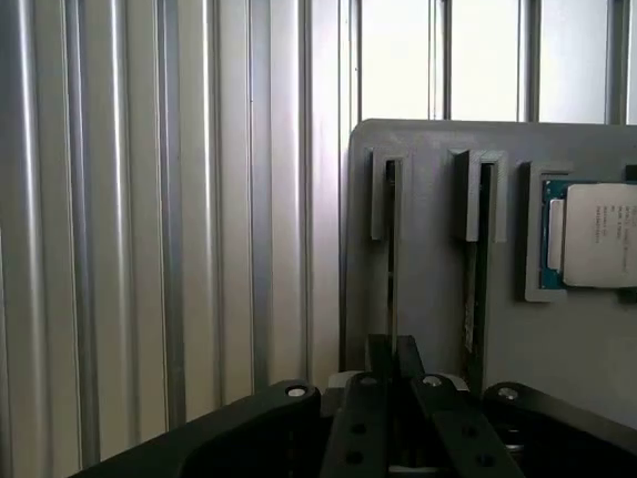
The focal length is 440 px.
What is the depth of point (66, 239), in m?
0.20
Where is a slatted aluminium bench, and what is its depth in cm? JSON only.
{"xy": [167, 230], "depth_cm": 19.6}
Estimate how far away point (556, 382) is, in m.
0.19
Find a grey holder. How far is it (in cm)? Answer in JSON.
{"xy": [427, 308], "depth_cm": 18.8}
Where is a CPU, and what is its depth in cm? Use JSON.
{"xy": [605, 234], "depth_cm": 17.3}
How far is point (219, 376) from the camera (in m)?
0.20
